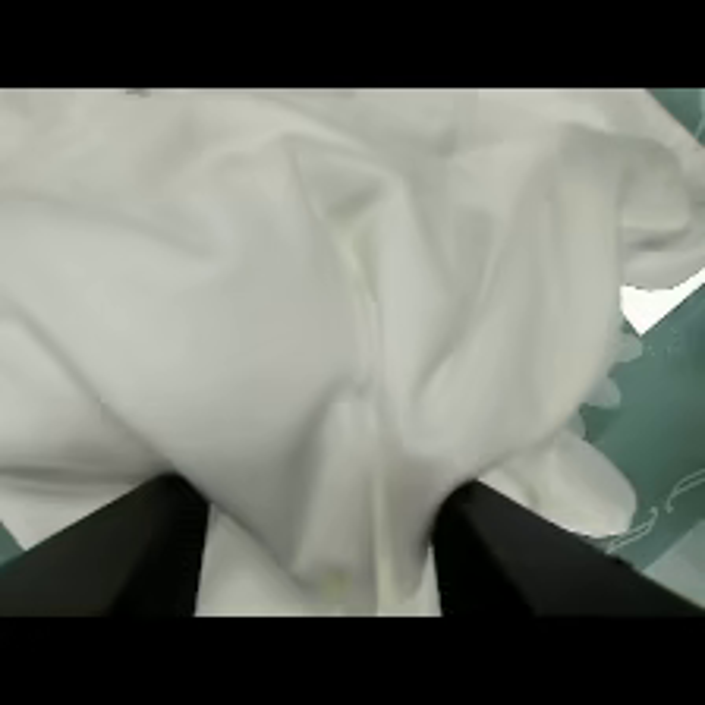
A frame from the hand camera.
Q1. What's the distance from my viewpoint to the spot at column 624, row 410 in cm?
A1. 30.6 cm.

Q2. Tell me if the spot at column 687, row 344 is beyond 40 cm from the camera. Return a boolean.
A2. False

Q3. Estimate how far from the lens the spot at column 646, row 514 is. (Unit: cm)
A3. 32.4 cm.

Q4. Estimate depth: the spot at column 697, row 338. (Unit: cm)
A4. 30.1 cm.

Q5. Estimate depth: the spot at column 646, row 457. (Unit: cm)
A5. 31.5 cm.

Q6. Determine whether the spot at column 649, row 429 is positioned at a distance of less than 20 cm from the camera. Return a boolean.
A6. False

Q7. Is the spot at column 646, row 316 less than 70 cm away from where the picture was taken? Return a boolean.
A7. True

